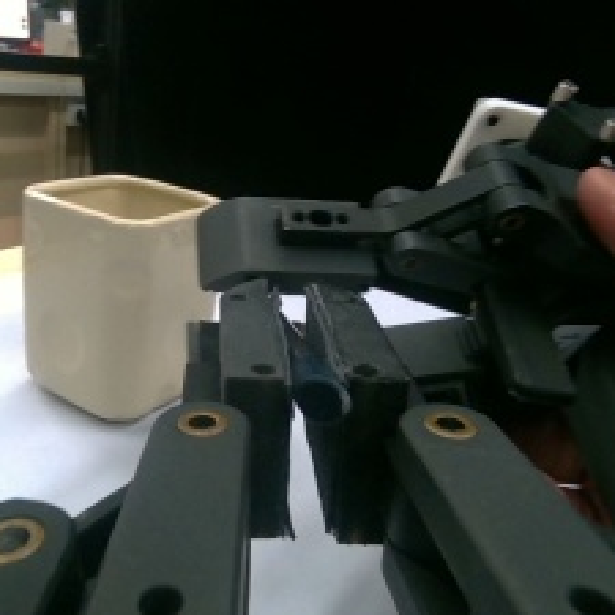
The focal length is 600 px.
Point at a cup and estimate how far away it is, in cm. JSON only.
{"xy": [116, 293], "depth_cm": 26.7}
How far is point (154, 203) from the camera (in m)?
0.333
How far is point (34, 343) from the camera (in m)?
0.307
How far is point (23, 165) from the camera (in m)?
1.787
